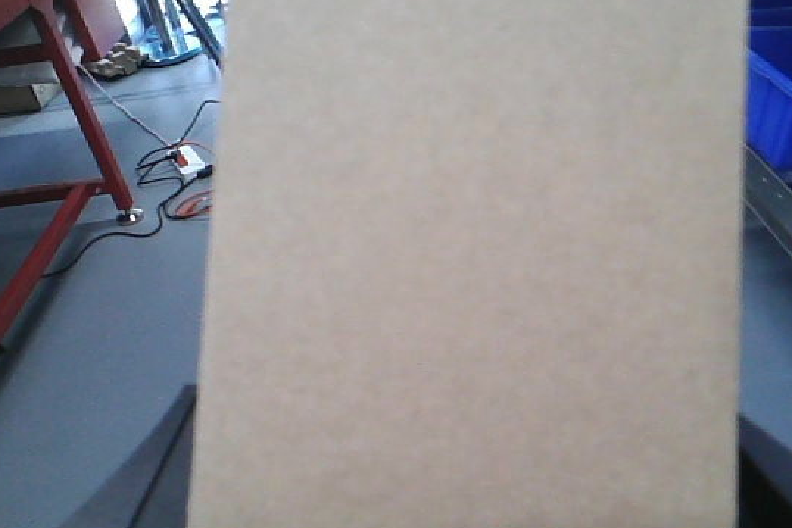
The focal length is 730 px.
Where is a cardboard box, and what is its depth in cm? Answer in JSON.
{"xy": [473, 272], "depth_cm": 7.3}
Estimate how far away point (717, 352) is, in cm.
7.4
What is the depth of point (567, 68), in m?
0.073
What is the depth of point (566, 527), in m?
0.072
